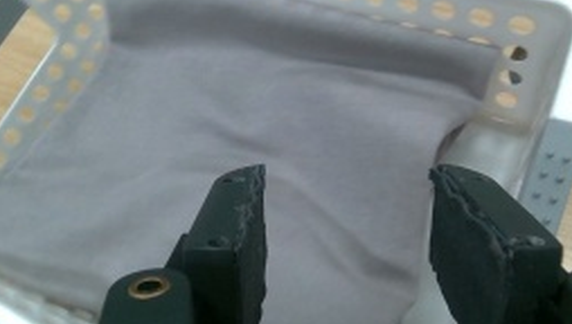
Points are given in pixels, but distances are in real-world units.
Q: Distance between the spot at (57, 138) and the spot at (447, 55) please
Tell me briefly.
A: Roughly 18.9 centimeters in a straight line.
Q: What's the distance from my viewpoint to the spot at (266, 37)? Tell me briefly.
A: About 22.4 centimeters from the camera.
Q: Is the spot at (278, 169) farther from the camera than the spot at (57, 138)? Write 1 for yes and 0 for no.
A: 0
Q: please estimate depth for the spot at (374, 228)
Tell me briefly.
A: Looks like 18.3 centimeters.
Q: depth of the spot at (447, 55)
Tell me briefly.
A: 18.9 centimeters from the camera.
